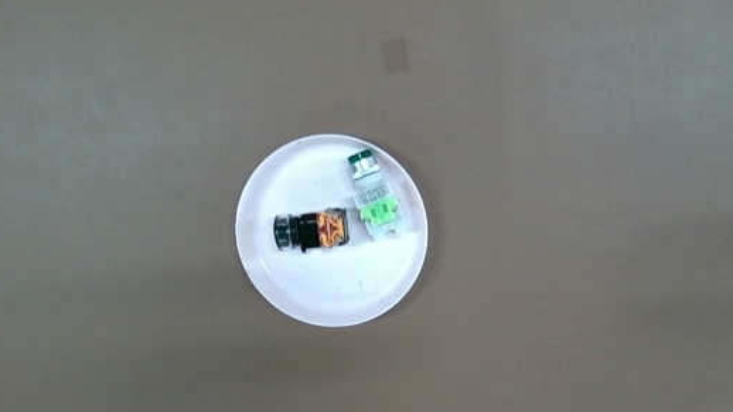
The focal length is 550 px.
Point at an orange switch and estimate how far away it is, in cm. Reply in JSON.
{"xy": [312, 230], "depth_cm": 51.1}
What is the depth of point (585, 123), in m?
0.515
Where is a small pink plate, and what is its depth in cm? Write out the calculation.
Position in the image: (330, 296)
Edges: (235, 230), (428, 230)
Size in pixels = 428 - 235 = 193 px
Physical size: about 18.6 cm
Depth = focal length * physical size / size in pixels = 550 * 18.6 / 193 = 53.0 cm
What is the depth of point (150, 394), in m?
0.575
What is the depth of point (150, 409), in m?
0.577
